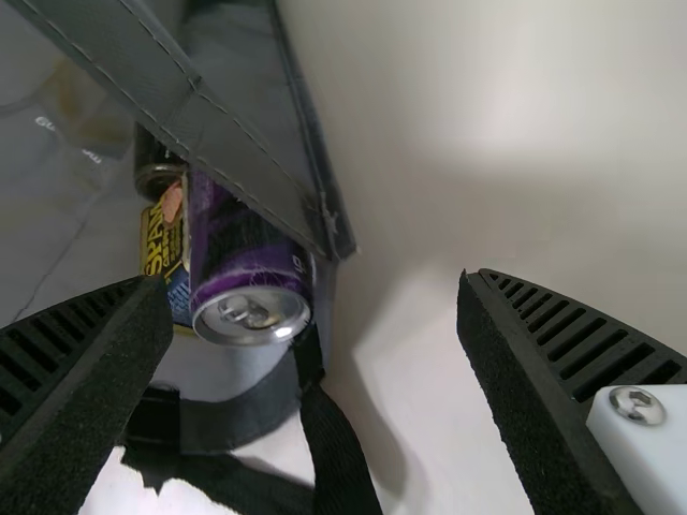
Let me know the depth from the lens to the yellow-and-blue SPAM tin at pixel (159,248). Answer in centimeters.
~25.3 cm
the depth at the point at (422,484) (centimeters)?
~15.2 cm
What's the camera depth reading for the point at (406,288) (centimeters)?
~18.1 cm
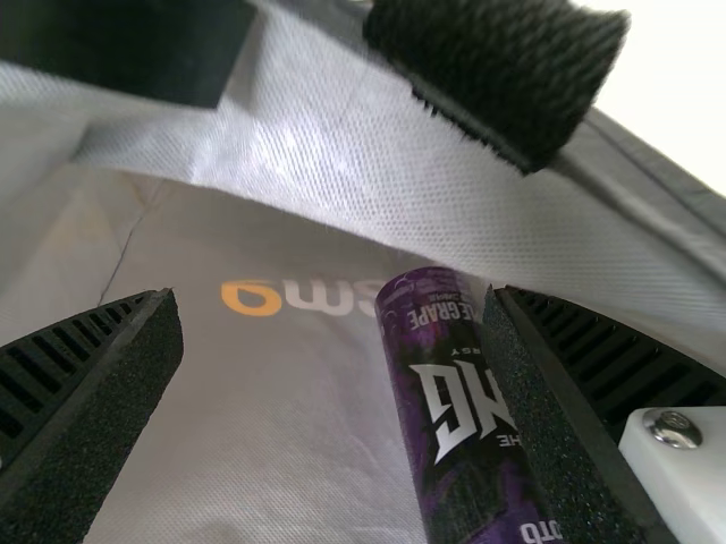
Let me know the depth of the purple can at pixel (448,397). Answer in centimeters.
~19.7 cm
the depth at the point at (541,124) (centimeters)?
~6.2 cm
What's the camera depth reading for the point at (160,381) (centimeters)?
~10.4 cm
